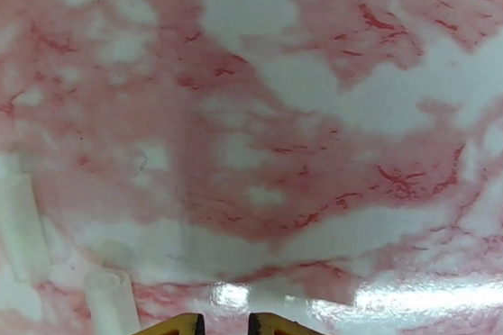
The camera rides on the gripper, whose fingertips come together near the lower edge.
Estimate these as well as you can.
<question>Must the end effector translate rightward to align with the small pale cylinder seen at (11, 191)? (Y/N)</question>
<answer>N</answer>
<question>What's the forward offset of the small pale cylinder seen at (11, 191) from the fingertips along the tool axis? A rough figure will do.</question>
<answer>roughly 33 mm</answer>
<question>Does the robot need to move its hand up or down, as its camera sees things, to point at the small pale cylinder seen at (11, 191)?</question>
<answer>up</answer>
